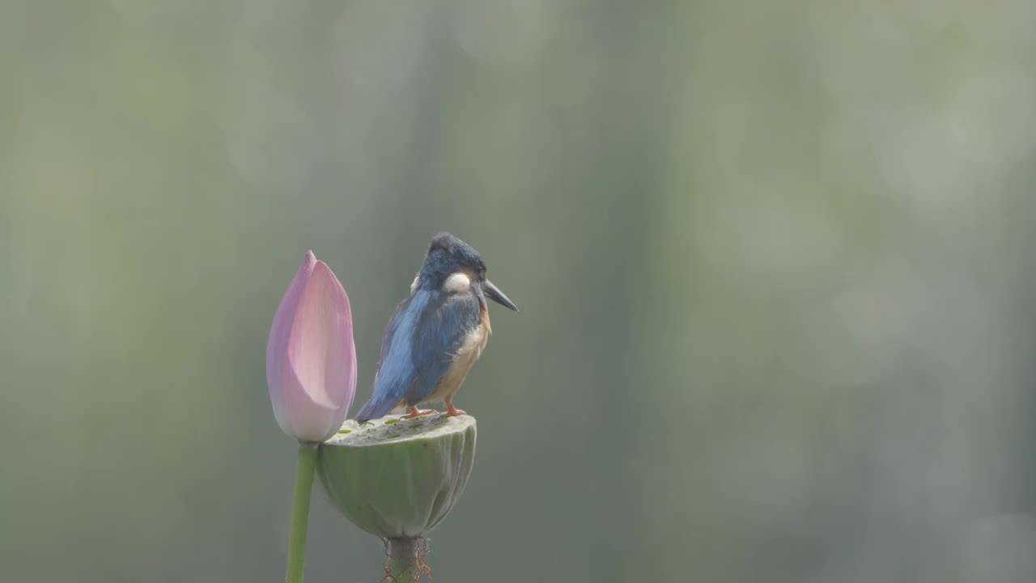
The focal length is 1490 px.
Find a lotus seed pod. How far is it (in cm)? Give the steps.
Pixel: (398, 471)
Edges: (324, 487), (473, 454)
Size in the image = sqrt((473 - 324)**2 + (487 - 454)**2) = 153 px
Actual size ~ 9.0 cm
Depth = focal length * actual size / size in the image = 1490 * 9.0 / 153 = 87.6 cm
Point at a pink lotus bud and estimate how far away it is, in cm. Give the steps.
Pixel: (312, 355)
Edges: (310, 440), (312, 251)
Size in the image = sqrt((312 - 310)**2 + (440 - 251)**2) = 189 px
Actual size ~ 10.7 cm
Depth = focal length * actual size / size in the image = 1490 * 10.7 / 189 = 84.4 cm
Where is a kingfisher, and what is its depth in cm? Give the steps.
Pixel: (435, 332)
Edges: (384, 415), (473, 249)
Size in the image = sqrt((473 - 384)**2 + (415 - 249)**2) = 188 px
Actual size ~ 13.2 cm
Depth = focal length * actual size / size in the image = 1490 * 13.2 / 188 = 104.6 cm
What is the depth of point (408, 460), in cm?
86.7
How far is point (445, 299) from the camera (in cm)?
105.3
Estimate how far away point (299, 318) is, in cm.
83.6
